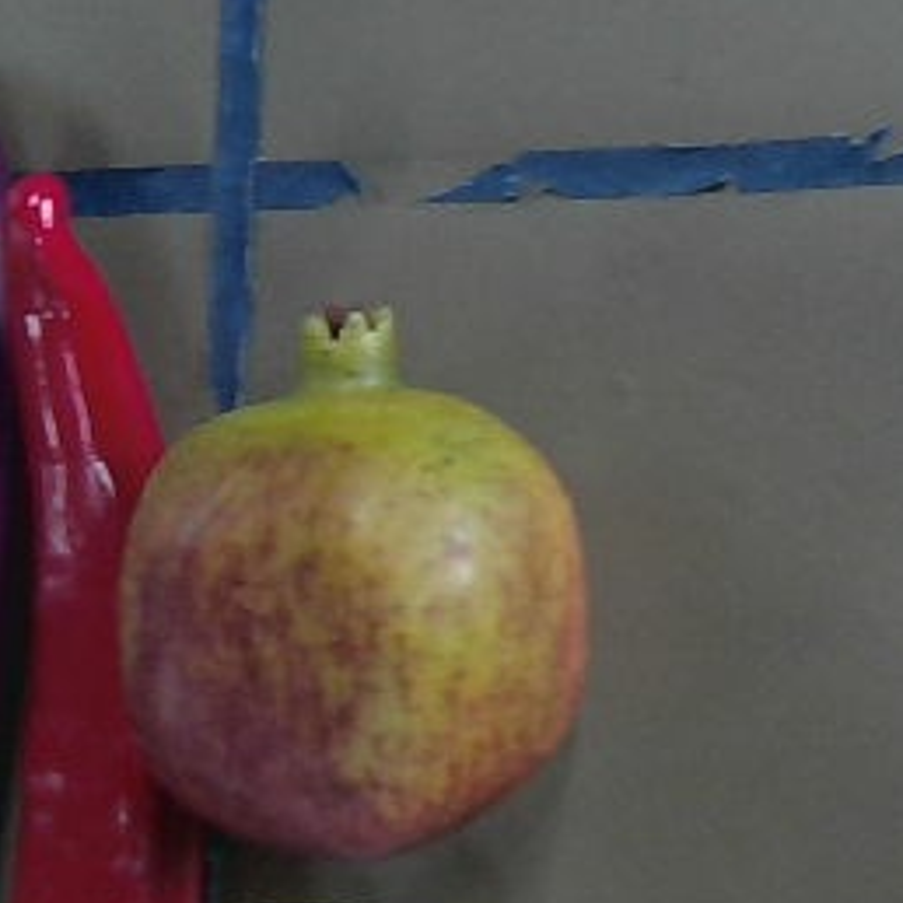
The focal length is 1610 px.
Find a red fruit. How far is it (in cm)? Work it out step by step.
Pixel: (355, 554)
Endpoints: (172, 791), (521, 442)
Size in the image = √((521 − 172)² + (791 − 442)²) = 494 px
Physical size ≈ 7.8 cm
Depth = focal length × physical size / size in the image = 1610 × 7.8 / 494 = 25.4 cm
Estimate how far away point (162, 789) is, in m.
0.291
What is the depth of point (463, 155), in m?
0.323
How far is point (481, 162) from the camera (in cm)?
32.2
